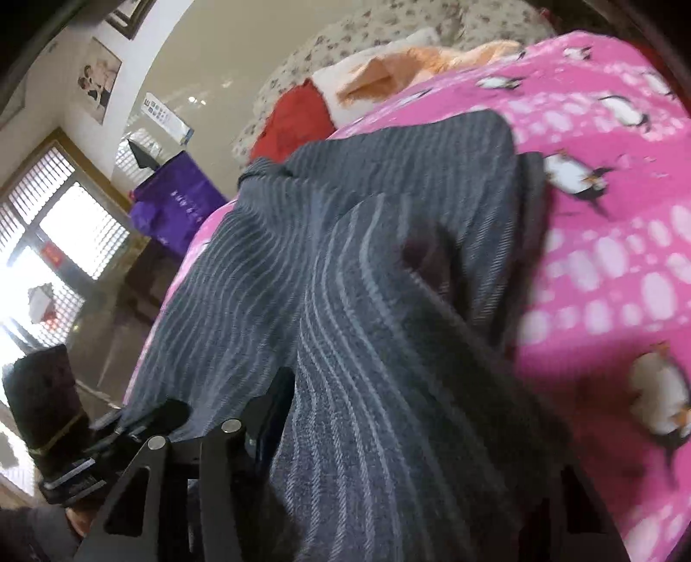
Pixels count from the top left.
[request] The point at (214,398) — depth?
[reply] approximately 13.0 cm
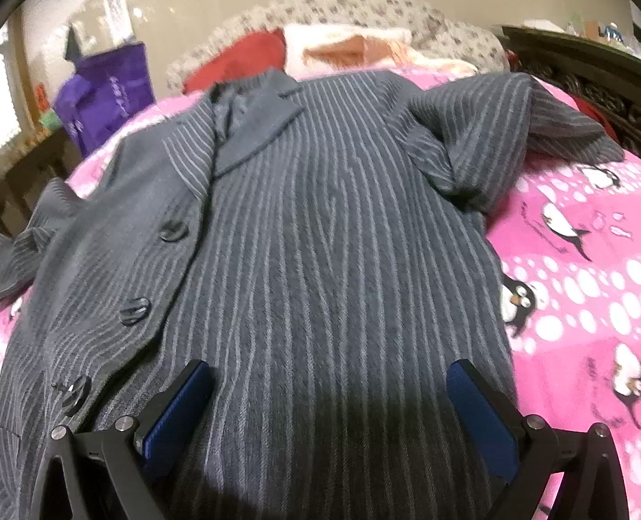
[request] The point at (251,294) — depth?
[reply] approximately 13.4 cm
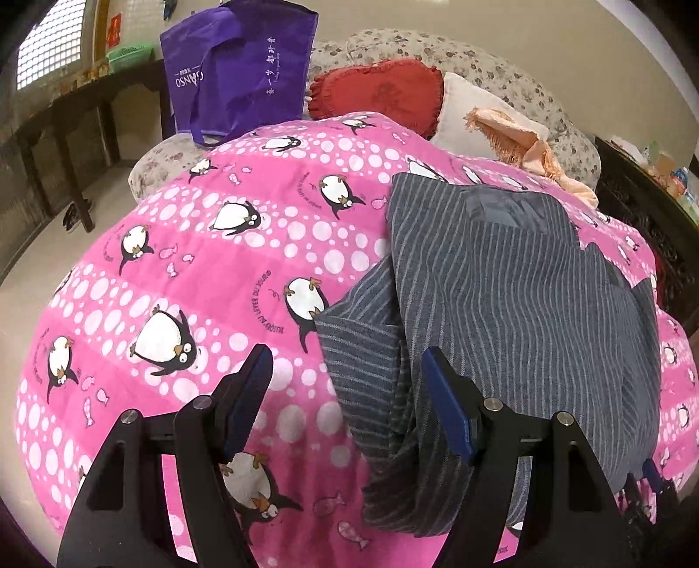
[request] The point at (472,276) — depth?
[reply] approximately 22.2 cm
